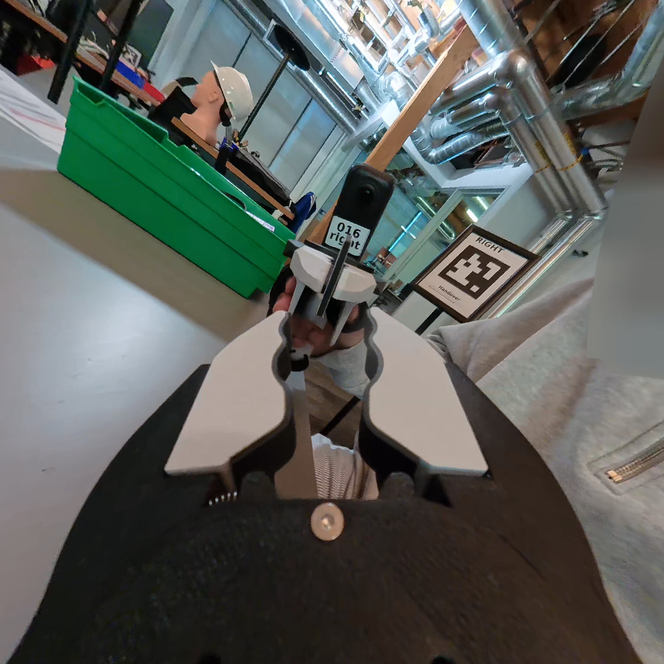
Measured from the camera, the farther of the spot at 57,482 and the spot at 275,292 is the spot at 275,292.
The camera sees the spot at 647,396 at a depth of 0.214 metres.
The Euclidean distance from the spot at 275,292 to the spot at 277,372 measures 0.178 metres.
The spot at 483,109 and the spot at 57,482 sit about 3.290 metres from each other.
